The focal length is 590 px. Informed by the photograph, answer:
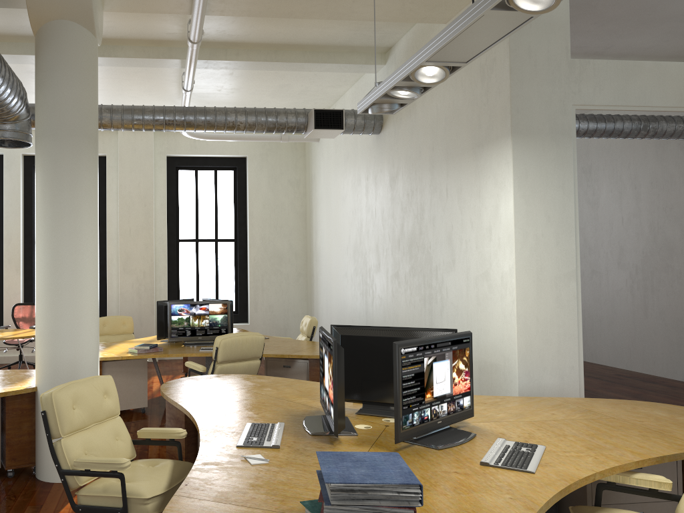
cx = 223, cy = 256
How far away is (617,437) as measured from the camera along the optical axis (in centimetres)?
320

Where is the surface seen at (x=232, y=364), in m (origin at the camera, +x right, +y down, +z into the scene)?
(0.09, 1.12, 6.17)

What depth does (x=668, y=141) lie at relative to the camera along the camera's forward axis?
29.1ft

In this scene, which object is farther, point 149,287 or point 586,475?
point 149,287

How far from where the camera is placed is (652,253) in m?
9.15

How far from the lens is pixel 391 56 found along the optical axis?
7400mm

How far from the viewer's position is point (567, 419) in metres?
3.60

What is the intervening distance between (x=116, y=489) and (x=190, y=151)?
29.6 feet

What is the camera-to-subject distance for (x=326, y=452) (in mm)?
2243

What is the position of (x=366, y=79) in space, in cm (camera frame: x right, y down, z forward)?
(200, -248, 829)

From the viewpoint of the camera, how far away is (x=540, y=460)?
2814 mm

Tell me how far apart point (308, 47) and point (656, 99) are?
3718 millimetres

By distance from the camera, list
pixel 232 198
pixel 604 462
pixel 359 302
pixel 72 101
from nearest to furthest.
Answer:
pixel 604 462, pixel 72 101, pixel 359 302, pixel 232 198

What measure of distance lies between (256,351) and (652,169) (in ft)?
23.9

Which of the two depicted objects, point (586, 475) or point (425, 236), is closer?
point (586, 475)

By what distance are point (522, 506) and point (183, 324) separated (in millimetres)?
5460

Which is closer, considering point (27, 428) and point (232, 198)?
point (27, 428)

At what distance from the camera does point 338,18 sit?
5817mm

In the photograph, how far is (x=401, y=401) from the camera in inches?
117

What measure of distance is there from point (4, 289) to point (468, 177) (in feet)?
28.1

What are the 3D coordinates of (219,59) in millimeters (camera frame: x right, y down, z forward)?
(-53, -2442, 7355)

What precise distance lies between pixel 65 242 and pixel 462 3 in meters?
4.22

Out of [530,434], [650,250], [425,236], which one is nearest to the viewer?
[530,434]
